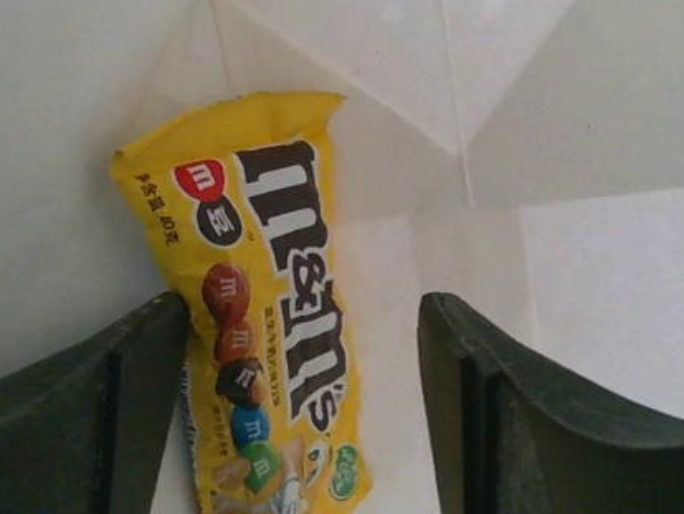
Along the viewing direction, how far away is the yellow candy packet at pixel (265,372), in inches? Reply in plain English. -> The range from the camera to the yellow candy packet at pixel (265,372) is 6 inches.
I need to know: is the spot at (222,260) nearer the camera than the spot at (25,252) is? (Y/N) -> N
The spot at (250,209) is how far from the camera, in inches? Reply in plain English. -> Along the camera's viewing axis, the spot at (250,209) is 6 inches out.
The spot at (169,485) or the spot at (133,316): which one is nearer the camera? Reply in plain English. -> Depth-wise, of the spot at (169,485) and the spot at (133,316), the nearer is the spot at (133,316).
